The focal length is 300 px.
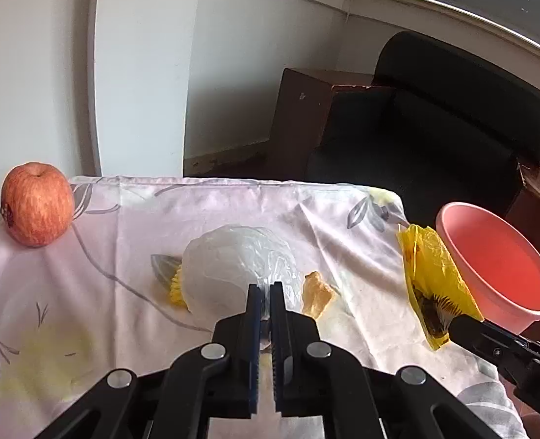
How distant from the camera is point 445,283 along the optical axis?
0.17m

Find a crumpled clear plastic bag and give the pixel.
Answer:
(238, 274)

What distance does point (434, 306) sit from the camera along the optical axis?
0.564 feet

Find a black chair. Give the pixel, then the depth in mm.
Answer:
[440,139], 965 mm

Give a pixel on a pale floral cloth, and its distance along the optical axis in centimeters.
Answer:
(121, 256), 25.6 centimeters

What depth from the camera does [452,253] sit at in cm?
29.6

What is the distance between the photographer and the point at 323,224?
1.133ft

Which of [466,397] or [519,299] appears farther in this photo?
[519,299]

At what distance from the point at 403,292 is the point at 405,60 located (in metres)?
1.12

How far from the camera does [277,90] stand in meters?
1.35

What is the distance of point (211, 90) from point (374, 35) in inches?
35.04

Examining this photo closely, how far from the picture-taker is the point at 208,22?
2.956 ft

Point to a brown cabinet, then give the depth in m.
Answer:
(301, 114), 0.845 m

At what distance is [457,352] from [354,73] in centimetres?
109.8

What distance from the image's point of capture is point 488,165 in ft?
2.83

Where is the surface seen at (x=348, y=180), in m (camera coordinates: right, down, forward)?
(0.207, -0.103, 0.775)

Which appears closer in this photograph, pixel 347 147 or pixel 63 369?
pixel 63 369

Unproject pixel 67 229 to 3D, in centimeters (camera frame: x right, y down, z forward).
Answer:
(-21.2, 1.1, 26.6)

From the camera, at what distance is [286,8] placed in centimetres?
106.2

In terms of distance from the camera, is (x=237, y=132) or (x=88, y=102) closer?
(x=88, y=102)

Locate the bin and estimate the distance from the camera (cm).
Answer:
(496, 260), 40.6 cm

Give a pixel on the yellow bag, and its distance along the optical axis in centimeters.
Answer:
(434, 281), 17.7 centimeters

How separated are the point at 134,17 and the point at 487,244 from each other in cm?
87.0
